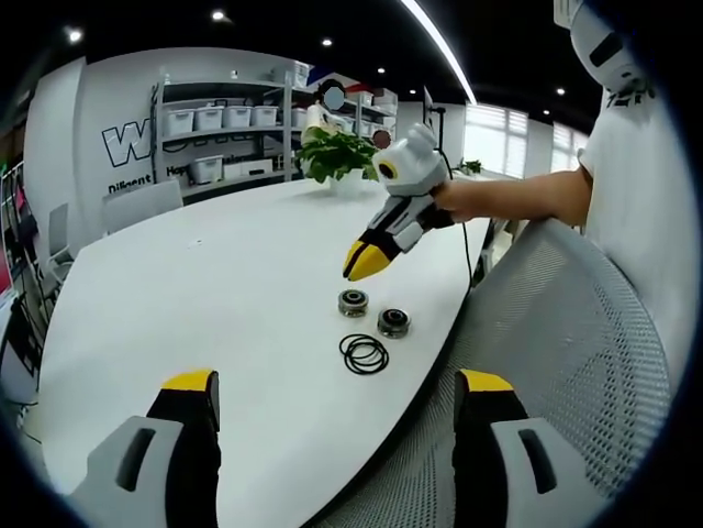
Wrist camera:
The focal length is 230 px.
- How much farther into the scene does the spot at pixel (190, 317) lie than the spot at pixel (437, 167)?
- 4.6 centimeters
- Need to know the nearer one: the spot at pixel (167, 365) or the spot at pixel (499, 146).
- The spot at pixel (167, 365)
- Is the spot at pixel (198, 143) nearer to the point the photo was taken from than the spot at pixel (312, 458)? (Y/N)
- N
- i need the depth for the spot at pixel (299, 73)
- 210.6 centimeters
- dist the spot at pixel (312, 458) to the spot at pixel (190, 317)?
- 25.9 centimeters
